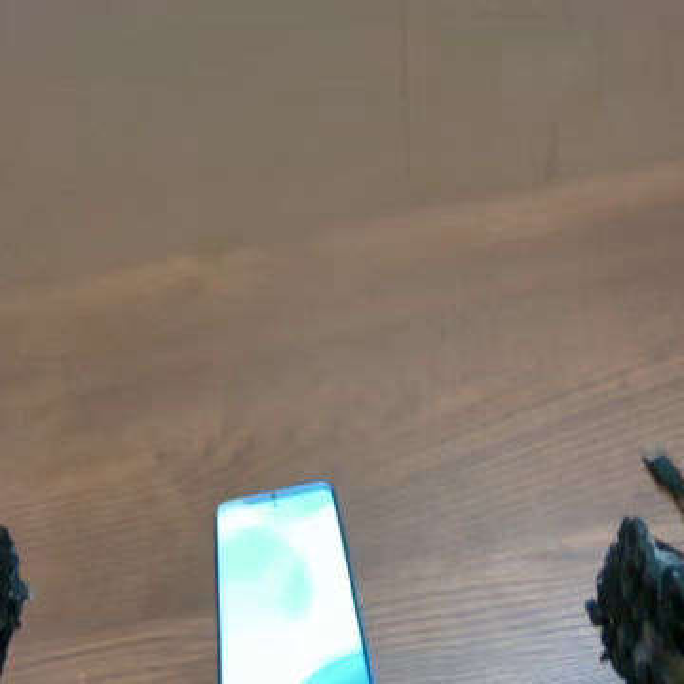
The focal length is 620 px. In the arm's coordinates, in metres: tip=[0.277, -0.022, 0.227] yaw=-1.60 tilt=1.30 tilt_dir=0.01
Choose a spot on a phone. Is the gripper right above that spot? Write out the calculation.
Phone: pixel (291, 635)
Spot straight below the gripper: below the image
Gap right in the image ≈ -0.044 m
Gap up in the image ≈ 0.087 m
Image right, in the arm's axes = (cos(yaw), sin(yaw)) = (cos(-1.60), sin(-1.60)) = (-0.029, -1.000)
Image up, in the arm's axes = (-sin(yaw), cos(yaw)) = (1.000, -0.029)
Move = gap right × image right + gap up × image up = -0.044 × (-0.029, -1.000) + 0.087 × (1.000, -0.029) = (0.088, 0.041) m
New position = tip + move = (0.277, -0.022) + (0.088, 0.041) = (0.365, 0.019) m
Length of the move = √(0.088² + 0.041²) = 0.097 m
Lined up (within 0.02 m)? 0.097 ≥ 0.02, so no
